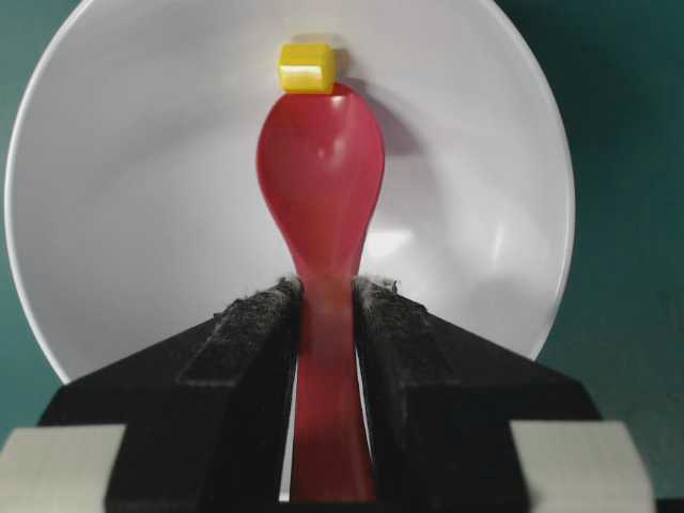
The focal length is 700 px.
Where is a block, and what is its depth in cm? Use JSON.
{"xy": [307, 66], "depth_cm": 19.8}
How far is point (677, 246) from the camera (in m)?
0.23
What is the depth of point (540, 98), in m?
0.17
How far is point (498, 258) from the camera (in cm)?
20.5
